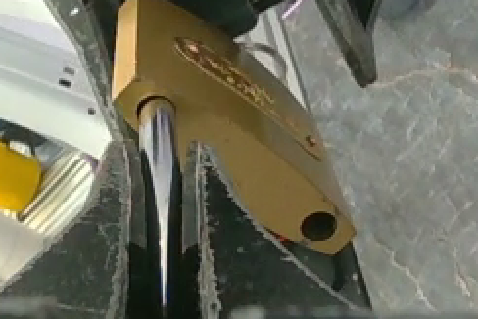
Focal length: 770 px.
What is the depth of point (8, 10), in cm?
43.2
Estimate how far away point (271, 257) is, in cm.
8.9
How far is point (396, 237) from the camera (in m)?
0.508
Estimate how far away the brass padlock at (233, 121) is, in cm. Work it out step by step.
Actual size ≈ 6.7 cm
Opposite edges: (118, 33), (343, 206)
Size in pixels = √((343 - 118)² + (206 - 33)²) = 284 px
Distance = focal length · actual size / size in pixels = 770 · 6.7 / 284 = 18.2 cm
